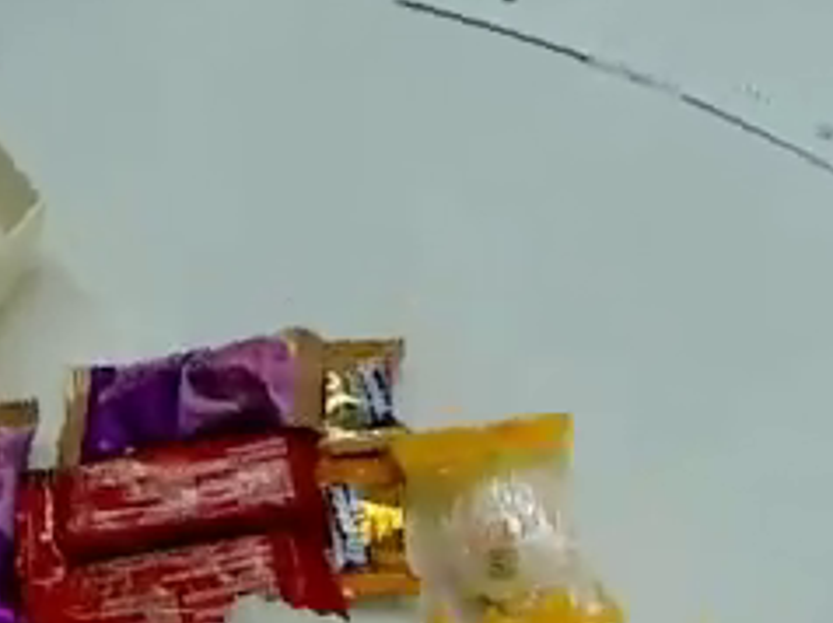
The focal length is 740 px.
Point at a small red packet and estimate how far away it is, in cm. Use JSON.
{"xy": [229, 484], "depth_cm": 20.0}
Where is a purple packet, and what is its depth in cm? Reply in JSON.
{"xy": [246, 386], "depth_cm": 21.1}
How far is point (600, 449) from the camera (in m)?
0.216
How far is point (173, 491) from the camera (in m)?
0.200
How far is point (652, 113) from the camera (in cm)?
32.0
